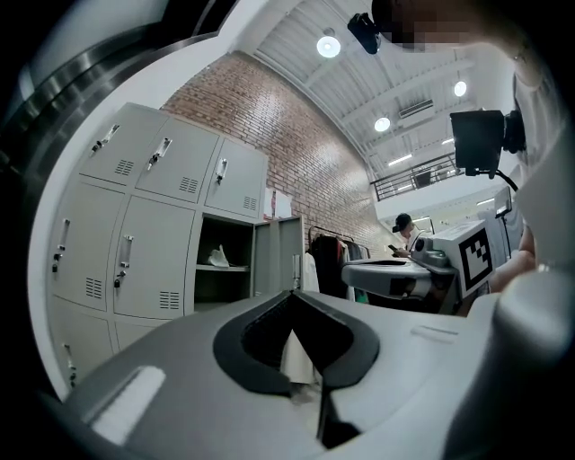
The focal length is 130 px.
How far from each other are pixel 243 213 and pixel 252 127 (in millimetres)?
1339

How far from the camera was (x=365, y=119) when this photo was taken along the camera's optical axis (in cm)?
346.5

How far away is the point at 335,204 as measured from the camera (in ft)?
7.256

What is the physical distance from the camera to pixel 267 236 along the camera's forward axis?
1.986ft

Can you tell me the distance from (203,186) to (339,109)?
5.126 m

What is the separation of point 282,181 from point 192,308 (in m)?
1.386

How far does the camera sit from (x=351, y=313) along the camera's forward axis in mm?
65

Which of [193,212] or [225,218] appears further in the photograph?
[225,218]

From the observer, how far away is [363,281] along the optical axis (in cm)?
13.9

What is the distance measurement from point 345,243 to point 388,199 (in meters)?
4.188

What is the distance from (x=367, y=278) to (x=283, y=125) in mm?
2277

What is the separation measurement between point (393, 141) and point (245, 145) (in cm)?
596.1

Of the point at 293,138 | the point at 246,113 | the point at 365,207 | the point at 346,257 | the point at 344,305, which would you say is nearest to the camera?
the point at 344,305

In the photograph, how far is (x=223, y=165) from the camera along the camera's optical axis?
0.598 m

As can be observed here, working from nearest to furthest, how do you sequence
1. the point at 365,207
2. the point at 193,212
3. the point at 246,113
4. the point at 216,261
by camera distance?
1. the point at 193,212
2. the point at 216,261
3. the point at 246,113
4. the point at 365,207

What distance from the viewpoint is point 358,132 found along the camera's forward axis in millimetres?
3946

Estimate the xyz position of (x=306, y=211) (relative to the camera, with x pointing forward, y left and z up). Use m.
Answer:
(1.644, -0.229, 0.207)

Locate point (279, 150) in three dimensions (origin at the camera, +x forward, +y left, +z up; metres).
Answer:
(1.563, 0.104, 0.980)

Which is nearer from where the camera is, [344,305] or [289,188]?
[344,305]

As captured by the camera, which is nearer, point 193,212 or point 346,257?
point 193,212

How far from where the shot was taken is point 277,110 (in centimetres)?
173.2

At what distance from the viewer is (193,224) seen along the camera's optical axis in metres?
0.469

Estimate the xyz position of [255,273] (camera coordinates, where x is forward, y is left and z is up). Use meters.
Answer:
(0.593, 0.149, -0.207)
